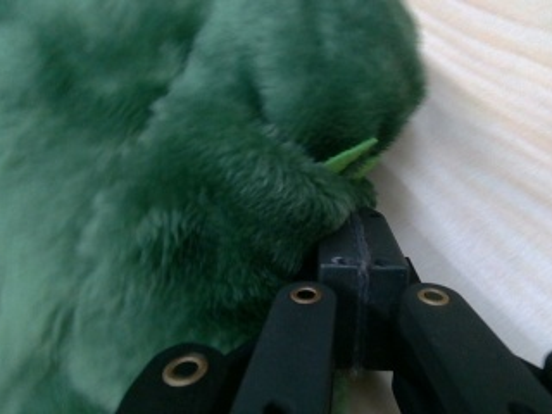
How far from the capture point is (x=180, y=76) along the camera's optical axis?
9.0 centimetres

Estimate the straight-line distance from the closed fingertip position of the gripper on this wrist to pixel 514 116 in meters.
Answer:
0.075

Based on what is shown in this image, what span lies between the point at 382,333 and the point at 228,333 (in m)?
0.033

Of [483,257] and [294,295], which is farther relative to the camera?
[483,257]

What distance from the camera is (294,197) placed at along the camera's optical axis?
0.262ft

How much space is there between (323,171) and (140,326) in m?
0.051

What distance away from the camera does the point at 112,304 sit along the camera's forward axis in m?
0.082

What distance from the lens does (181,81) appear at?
0.088m

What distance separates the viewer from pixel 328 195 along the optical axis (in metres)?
0.084

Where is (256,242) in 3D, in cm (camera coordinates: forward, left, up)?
(8.2, 0.4, -0.8)

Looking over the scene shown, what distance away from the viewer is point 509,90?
0.418ft

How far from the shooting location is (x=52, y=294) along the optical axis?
8.7 cm

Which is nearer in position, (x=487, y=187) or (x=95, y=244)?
(x=95, y=244)

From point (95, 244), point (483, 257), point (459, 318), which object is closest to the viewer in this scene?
point (459, 318)

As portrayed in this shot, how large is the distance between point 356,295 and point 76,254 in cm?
6.1

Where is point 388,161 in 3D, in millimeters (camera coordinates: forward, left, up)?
(130, -40, 16)

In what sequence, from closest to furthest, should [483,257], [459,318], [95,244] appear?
[459,318]
[95,244]
[483,257]

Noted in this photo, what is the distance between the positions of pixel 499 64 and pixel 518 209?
60 millimetres

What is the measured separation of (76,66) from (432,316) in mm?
99

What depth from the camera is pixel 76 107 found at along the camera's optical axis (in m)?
0.095

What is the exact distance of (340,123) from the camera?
0.281 feet

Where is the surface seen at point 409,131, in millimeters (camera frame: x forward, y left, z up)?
(132, -49, 27)

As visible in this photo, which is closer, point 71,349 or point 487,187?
point 71,349

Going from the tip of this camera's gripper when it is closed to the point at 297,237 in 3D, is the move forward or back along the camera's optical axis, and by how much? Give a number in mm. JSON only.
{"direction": "back", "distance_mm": 28}

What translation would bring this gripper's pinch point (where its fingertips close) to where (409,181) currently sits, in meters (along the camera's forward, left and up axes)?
(0.013, -0.026, 0.015)

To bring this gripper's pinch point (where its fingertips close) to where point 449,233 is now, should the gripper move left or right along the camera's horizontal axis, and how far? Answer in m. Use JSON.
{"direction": "right", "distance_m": 0.035}
